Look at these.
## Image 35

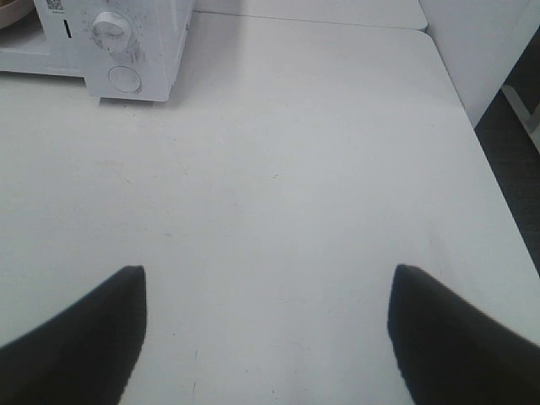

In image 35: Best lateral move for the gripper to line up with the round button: left.
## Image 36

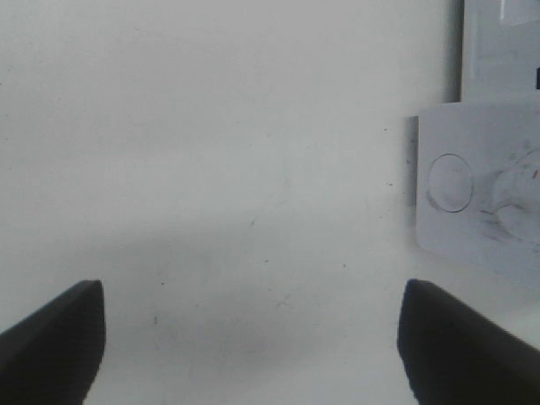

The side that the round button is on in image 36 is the right.
